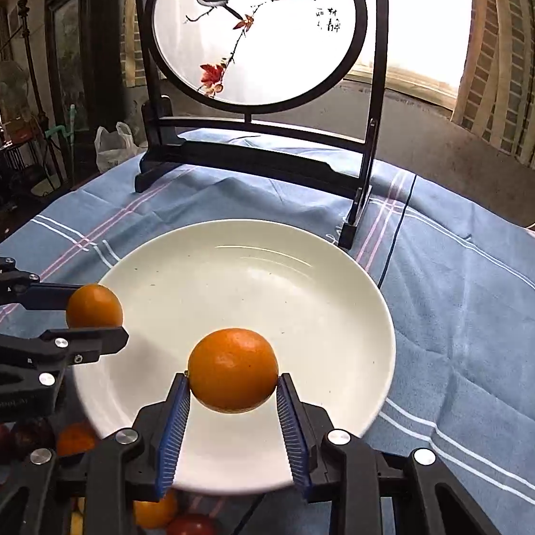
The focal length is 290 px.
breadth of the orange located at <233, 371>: 37 mm
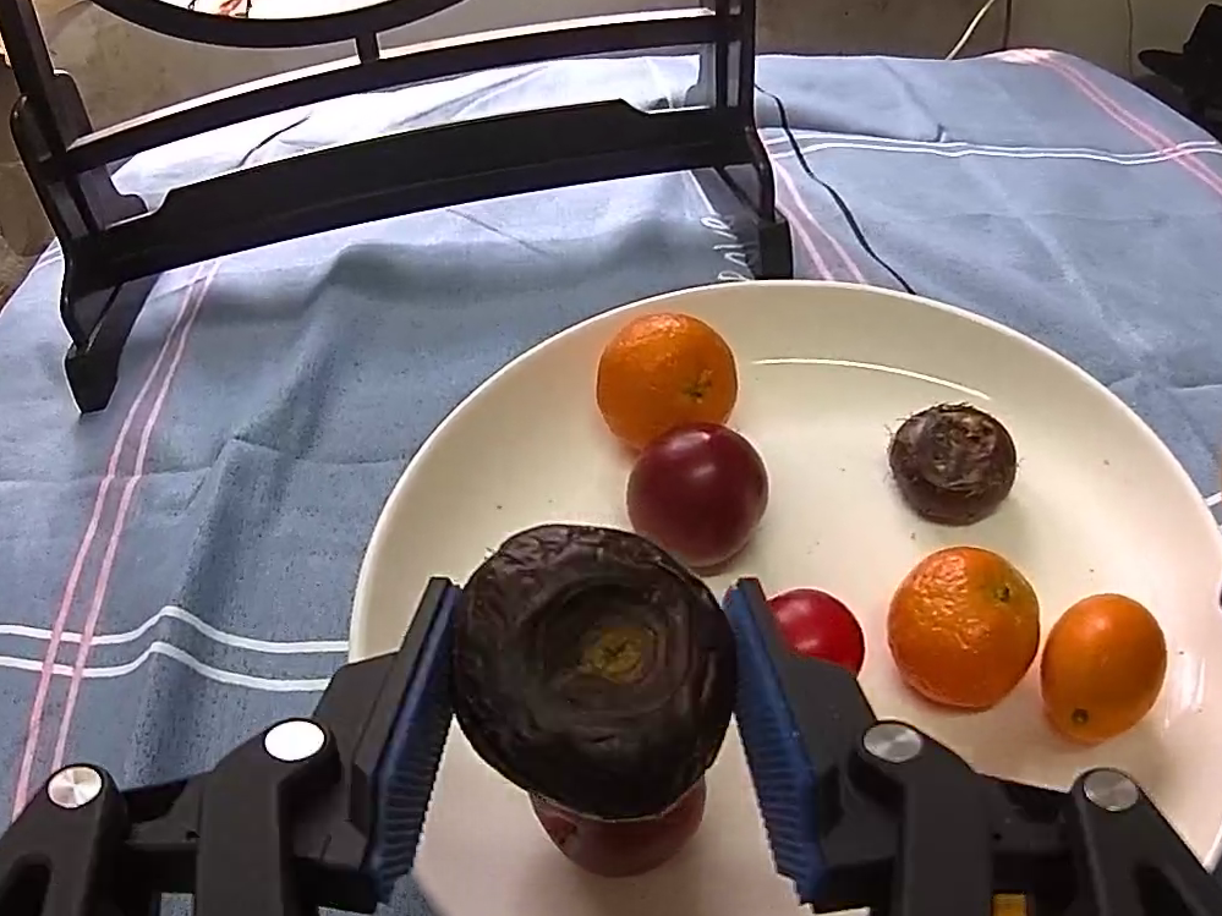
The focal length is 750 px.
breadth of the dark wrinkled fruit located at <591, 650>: 41 mm
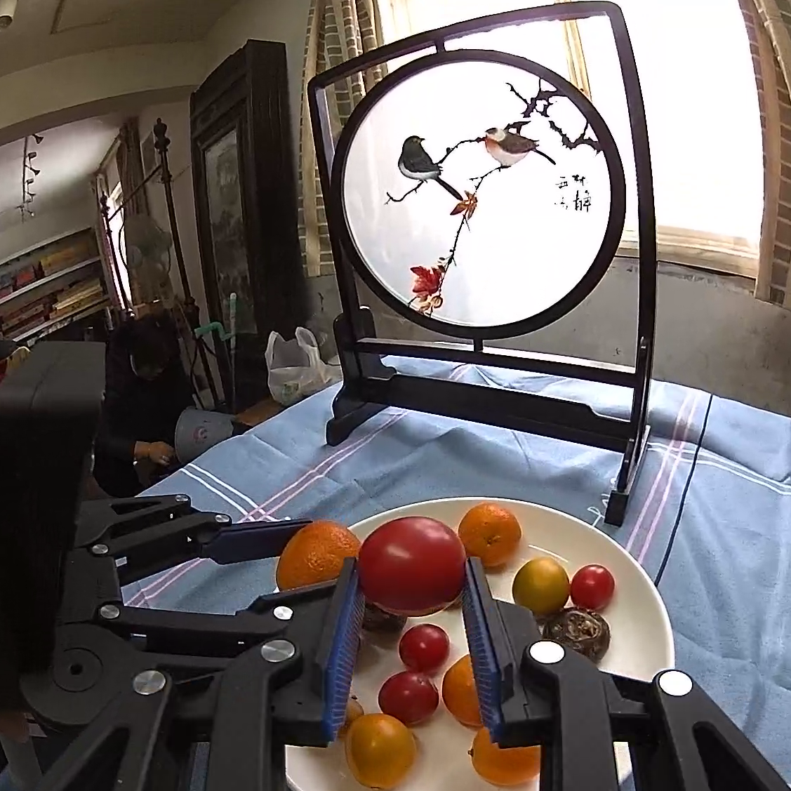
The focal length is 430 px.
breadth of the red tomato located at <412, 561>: 30 mm
